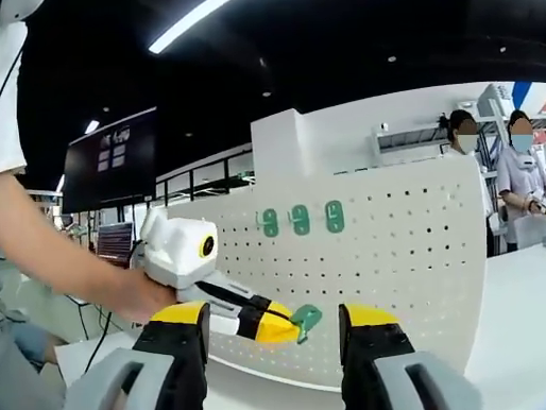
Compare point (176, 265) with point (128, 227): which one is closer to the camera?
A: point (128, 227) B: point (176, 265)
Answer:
B: point (176, 265)
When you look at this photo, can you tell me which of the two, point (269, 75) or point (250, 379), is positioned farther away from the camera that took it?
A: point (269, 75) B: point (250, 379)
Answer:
A: point (269, 75)
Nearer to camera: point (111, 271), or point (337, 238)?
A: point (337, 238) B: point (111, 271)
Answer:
B: point (111, 271)
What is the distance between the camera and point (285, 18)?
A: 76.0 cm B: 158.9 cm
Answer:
B: 158.9 cm
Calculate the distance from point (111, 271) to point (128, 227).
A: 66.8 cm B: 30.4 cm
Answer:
A: 66.8 cm
